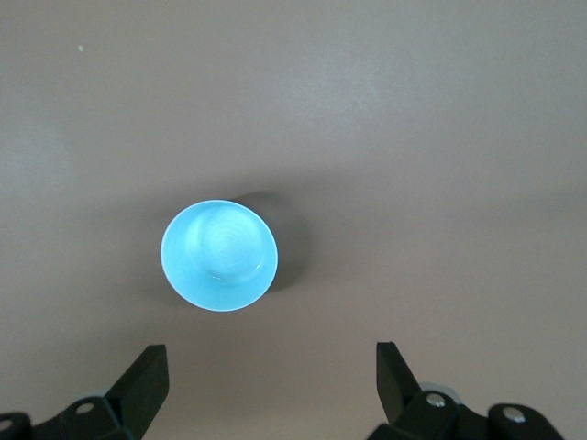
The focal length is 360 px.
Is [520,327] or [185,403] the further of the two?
[185,403]

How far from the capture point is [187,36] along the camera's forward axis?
358mm

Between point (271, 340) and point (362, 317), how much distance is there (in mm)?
116

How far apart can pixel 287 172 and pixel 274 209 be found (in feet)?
0.144

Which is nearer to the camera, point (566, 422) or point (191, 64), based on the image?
point (191, 64)

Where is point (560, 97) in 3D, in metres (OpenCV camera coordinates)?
(0.277, -0.130, 0.368)

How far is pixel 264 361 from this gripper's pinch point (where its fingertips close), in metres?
0.312

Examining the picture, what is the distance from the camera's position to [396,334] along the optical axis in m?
0.438

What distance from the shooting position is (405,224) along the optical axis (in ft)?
1.324

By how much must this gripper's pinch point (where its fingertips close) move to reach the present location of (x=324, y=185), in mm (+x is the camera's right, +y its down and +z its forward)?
(42, -99, 230)

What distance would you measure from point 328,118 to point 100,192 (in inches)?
10.55

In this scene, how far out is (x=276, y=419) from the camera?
0.472 metres

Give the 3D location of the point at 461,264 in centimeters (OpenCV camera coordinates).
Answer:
(19.5, 5.1, 41.4)

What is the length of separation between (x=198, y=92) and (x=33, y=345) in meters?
0.383

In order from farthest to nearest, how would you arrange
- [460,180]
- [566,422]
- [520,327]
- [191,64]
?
[566,422] → [520,327] → [460,180] → [191,64]

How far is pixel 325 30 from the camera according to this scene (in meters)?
0.356

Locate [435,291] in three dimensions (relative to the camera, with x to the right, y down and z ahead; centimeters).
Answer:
(16.7, 8.5, 42.3)

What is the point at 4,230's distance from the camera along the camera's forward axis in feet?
1.350

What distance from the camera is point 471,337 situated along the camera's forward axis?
0.438 metres

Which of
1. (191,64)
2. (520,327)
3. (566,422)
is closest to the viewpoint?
(191,64)

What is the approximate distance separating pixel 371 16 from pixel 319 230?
227mm

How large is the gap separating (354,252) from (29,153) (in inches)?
14.97

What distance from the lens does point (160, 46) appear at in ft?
1.185

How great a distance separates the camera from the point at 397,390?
11.5 cm

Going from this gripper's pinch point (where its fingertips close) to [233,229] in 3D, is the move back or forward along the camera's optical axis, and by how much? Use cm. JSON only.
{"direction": "forward", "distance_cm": 23.3}

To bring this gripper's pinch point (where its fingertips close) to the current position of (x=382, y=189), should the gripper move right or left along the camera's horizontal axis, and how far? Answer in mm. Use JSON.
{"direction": "right", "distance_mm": 106}
